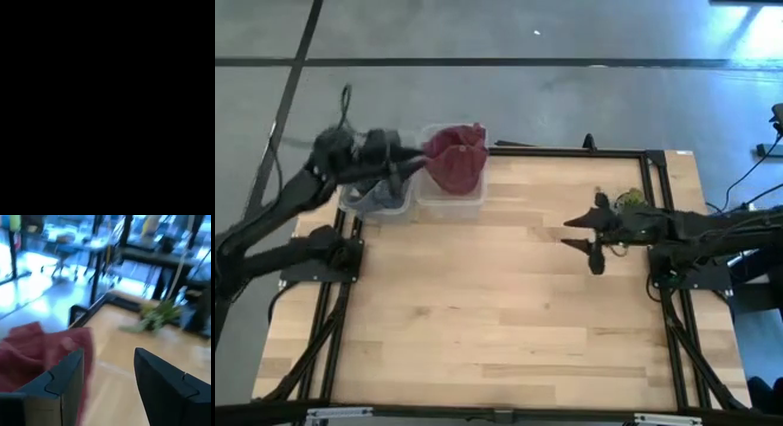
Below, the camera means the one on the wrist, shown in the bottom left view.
Relative to the camera, the red hat at pixel [25, 358] sits at a depth of twenty-six centimetres.
From the wrist cam's viewpoint, getting the tool on the red hat at pixel [25, 358] means going down.
To bring the tool in line with the red hat at pixel [25, 358], nudge it left.
